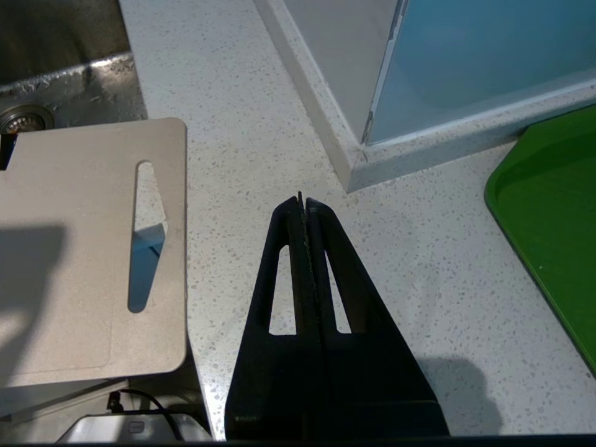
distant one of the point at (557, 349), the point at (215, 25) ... the point at (215, 25)
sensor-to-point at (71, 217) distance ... 351 millimeters
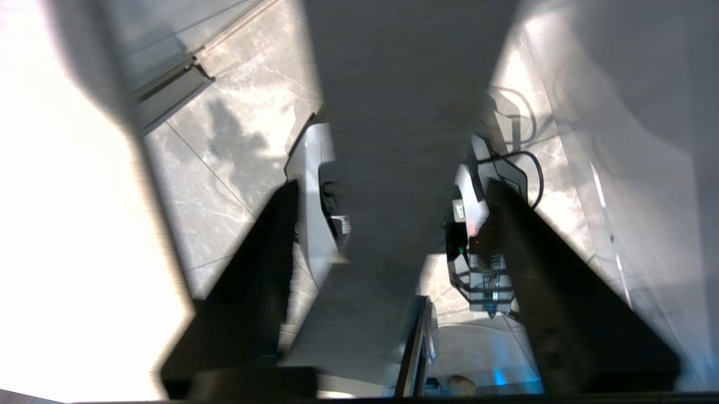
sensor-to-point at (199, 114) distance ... 1136 millimeters
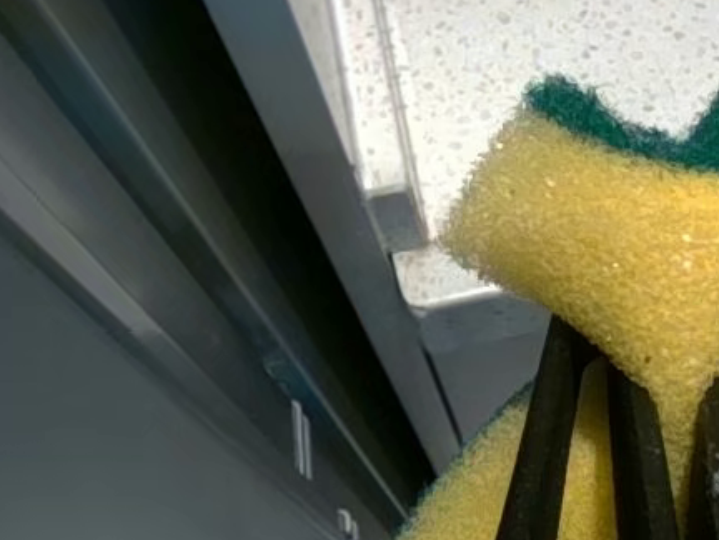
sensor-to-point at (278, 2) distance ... 241 millimeters
